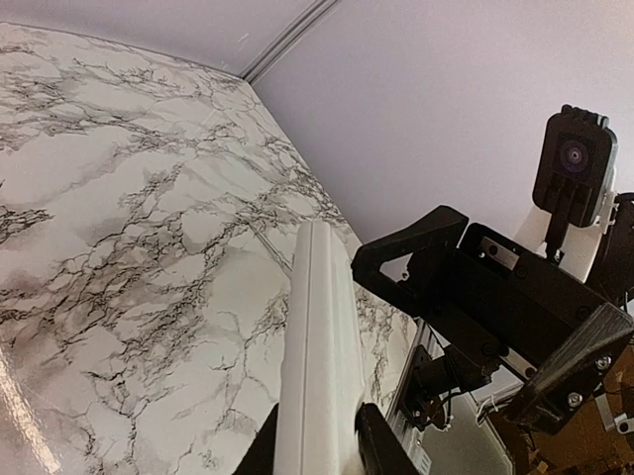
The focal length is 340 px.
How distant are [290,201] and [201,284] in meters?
0.276

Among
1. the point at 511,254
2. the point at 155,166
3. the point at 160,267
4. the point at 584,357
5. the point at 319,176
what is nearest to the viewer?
the point at 584,357

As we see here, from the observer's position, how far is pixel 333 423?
2.50 inches

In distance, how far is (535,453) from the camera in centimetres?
149.0

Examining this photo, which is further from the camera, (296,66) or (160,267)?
(296,66)

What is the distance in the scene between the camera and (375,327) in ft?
1.781

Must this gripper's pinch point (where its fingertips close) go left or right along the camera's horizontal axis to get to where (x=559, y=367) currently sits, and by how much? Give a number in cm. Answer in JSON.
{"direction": "right", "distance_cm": 7.4}

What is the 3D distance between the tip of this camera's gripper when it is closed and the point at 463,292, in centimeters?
12.0

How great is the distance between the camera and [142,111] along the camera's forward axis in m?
0.377

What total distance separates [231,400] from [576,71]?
814 mm

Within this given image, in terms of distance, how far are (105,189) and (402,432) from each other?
1.592ft

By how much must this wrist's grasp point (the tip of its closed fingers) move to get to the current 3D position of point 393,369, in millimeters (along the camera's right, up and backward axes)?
(113, -150, -416)

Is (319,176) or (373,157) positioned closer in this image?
(373,157)

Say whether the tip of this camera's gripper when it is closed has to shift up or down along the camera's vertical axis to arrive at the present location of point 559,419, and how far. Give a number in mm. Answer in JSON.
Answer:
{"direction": "down", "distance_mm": 23}

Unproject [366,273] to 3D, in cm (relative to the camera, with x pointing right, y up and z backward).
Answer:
(1.9, -1.3, -14.5)

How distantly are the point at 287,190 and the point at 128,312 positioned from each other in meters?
0.382

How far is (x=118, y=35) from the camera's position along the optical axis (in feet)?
1.361

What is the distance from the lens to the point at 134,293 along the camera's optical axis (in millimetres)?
250

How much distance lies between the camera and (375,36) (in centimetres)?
64.5

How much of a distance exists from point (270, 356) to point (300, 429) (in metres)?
0.285

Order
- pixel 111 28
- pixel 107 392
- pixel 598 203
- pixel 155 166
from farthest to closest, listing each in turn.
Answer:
pixel 111 28
pixel 155 166
pixel 107 392
pixel 598 203

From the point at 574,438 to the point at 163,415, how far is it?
2672 millimetres

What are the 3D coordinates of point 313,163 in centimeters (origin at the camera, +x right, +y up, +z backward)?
(-2.3, 18.7, -76.1)

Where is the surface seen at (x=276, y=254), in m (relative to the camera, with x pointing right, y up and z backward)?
(-0.062, -0.014, -0.445)

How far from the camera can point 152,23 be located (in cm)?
44.8

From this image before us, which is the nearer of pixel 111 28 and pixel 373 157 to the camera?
pixel 111 28

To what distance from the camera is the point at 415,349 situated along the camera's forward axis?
2.002 feet
